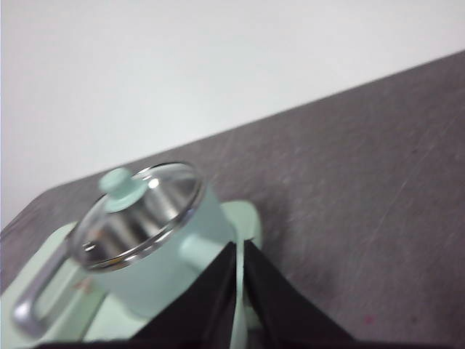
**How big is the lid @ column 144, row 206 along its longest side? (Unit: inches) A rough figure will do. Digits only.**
6

